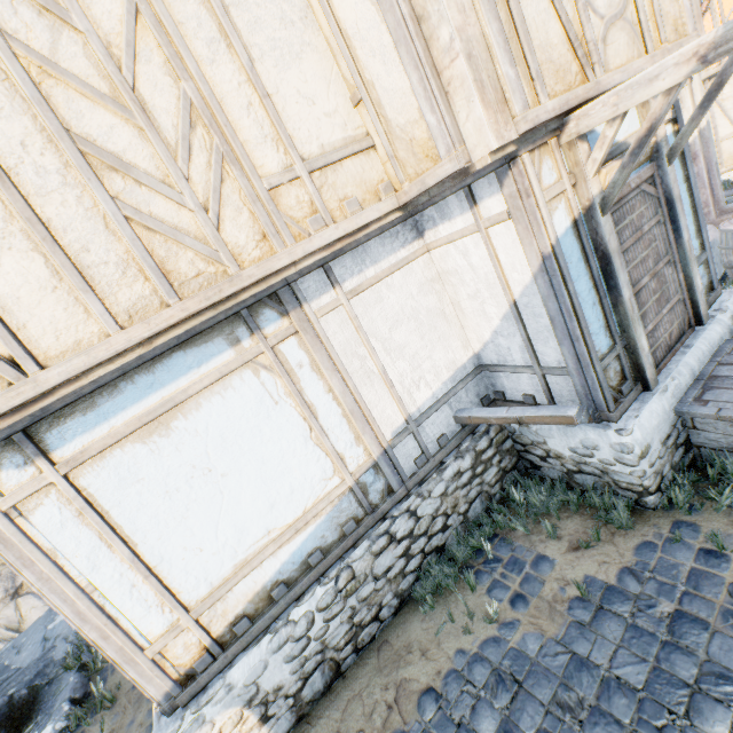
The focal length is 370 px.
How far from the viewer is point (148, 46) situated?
268cm

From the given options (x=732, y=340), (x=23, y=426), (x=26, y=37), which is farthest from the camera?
(x=732, y=340)

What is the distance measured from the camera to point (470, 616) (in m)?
3.82

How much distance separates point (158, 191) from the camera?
107 inches

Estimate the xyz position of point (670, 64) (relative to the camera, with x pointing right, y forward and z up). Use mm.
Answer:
(2152, 2594, 2136)

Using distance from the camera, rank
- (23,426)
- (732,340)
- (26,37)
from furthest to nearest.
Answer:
(732,340) > (23,426) > (26,37)

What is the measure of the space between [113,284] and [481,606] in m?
4.59

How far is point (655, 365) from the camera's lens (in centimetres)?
426

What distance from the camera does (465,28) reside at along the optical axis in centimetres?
259

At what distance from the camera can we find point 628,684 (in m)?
2.87

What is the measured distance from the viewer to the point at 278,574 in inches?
152

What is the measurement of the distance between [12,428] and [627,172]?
5.43m

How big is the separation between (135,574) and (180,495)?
2.42 feet

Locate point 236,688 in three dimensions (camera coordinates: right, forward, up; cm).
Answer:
(-124, 349, -307)

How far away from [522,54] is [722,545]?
454 cm

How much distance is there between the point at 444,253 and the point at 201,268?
2.82m

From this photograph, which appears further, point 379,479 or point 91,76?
point 379,479

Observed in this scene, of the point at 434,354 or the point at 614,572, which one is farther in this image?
the point at 434,354

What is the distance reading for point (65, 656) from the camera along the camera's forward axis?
6.07m

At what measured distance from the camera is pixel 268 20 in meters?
3.07

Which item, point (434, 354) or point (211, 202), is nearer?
point (211, 202)

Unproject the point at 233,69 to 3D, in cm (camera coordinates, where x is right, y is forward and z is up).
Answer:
(-108, 295, 239)

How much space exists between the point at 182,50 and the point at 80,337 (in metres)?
2.26
